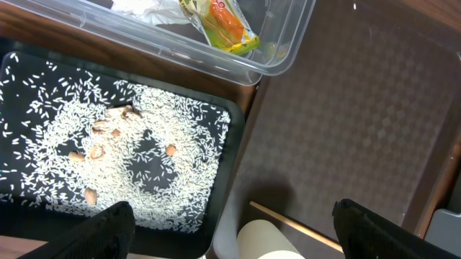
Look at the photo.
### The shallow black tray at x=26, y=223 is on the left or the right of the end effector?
left

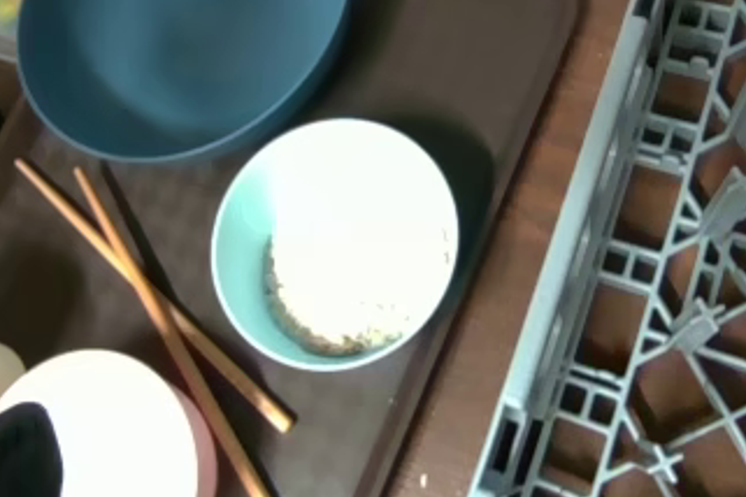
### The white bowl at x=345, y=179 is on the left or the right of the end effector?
left

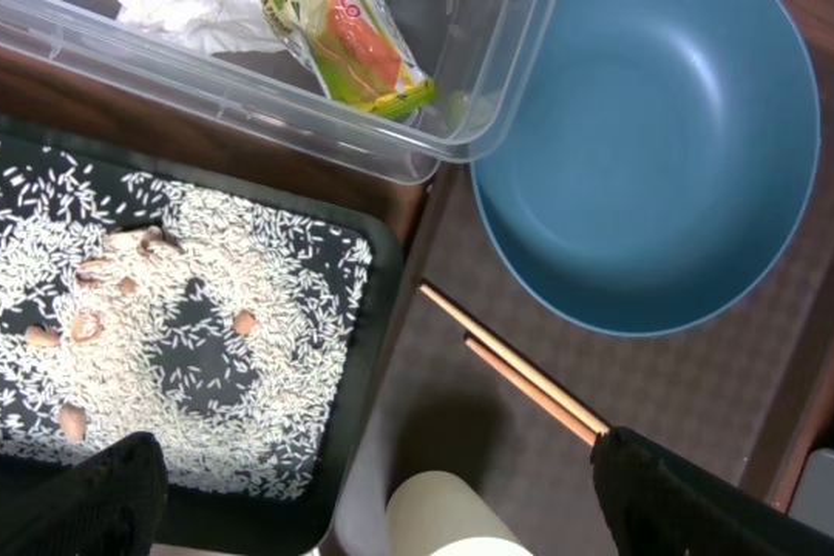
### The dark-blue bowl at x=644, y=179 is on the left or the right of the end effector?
right

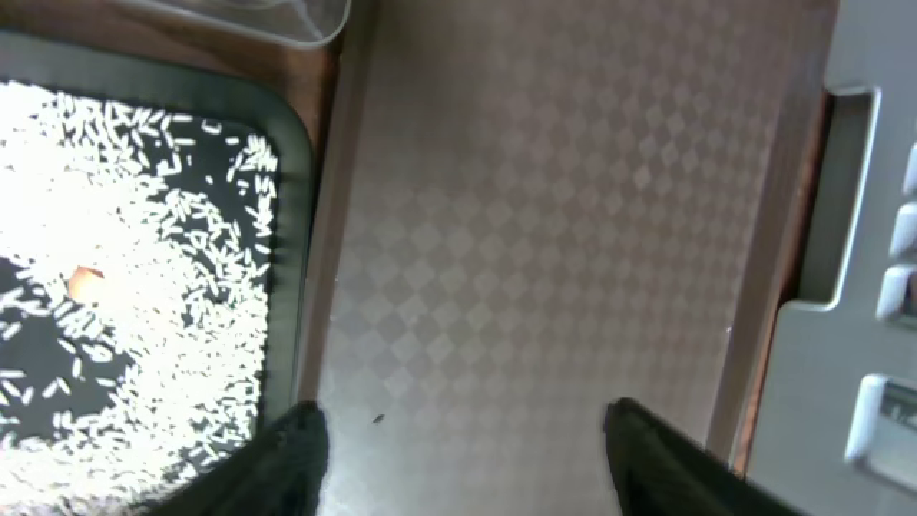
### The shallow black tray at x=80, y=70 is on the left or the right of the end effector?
left

